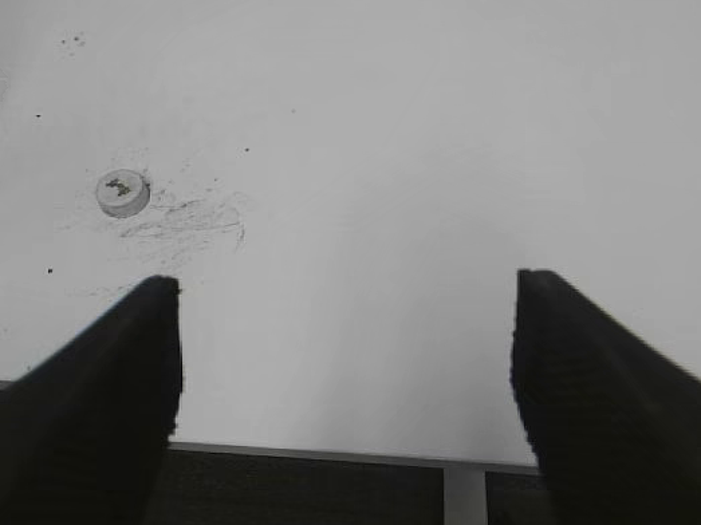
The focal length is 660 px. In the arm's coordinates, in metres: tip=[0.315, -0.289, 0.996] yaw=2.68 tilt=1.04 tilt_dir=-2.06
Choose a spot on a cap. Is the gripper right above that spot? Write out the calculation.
Cap: pixel (123, 193)
Where the gripper would land: (323, 523)
Gap right in the picture ~ -0.123 m
Gap up in the picture ~ 0.180 m
Picture right, in the arm's axes = (cos(yaw), sin(yaw)) = (cos(2.68), sin(2.68)) = (-0.895, 0.445)
Picture up, in the arm's axes = (-sin(yaw), cos(yaw)) = (-0.445, -0.895)
Move = gap right * picture right + gap up * picture up = -0.123 * (-0.895, 0.445) + 0.180 * (-0.445, -0.895) = (0.030, -0.216) m
New position = tip + move = (0.315, -0.289) + (0.030, -0.216) = (0.345, -0.505) m
Distance to move = sqrt(0.030**2 + (-0.216)**2) = 0.218 m
Lined up (within 0.02 m)? 0.218 >= 0.02, so no
